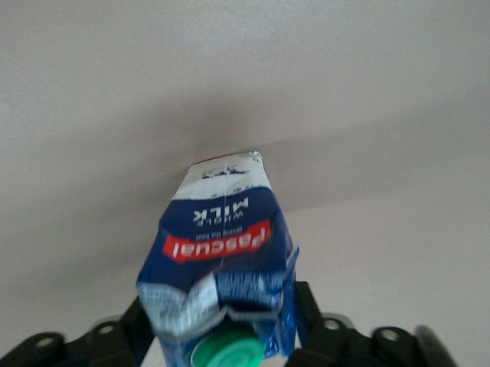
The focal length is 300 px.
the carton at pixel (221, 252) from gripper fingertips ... 0.028 m.
